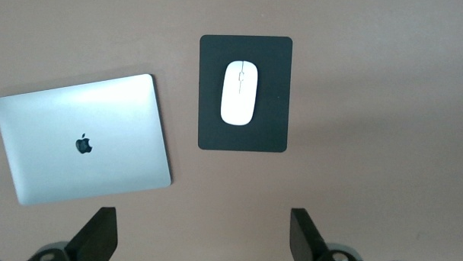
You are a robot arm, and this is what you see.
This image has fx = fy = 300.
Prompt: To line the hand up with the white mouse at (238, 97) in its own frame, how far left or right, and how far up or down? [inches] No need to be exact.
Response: 2 inches right / 2 inches up

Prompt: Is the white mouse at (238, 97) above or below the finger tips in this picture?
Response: above

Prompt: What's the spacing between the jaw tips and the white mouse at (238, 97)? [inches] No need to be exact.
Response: 14 inches

